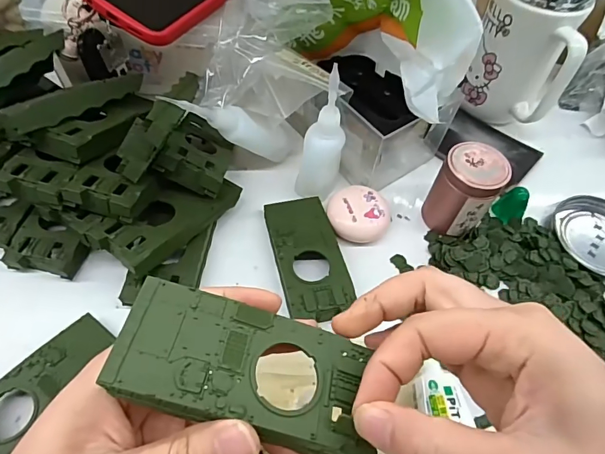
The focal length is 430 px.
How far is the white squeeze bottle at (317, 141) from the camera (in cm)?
31.9
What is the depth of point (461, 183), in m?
0.307
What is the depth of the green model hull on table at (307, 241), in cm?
31.3
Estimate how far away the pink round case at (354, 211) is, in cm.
33.5
